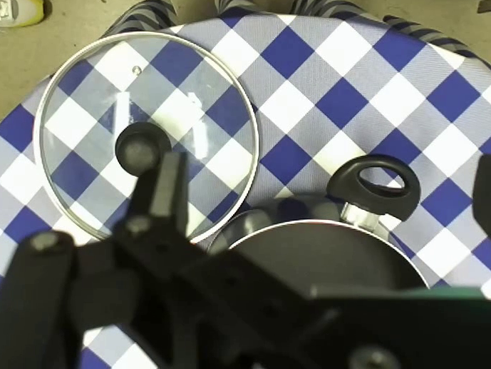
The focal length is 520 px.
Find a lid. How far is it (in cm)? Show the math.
Pixel: (142, 98)
Edge pixels: (34, 131), (257, 140)
Size in pixels = sqrt((257 - 34)^2 + (140 - 131)^2) = 223 px
Real size: about 25.3 cm
Distance from the camera = focal length * real size / size in pixels = 520 * 25.3 / 223 = 59.0 cm
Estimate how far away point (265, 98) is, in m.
0.570
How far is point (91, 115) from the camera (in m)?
0.590
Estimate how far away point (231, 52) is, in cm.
56.6
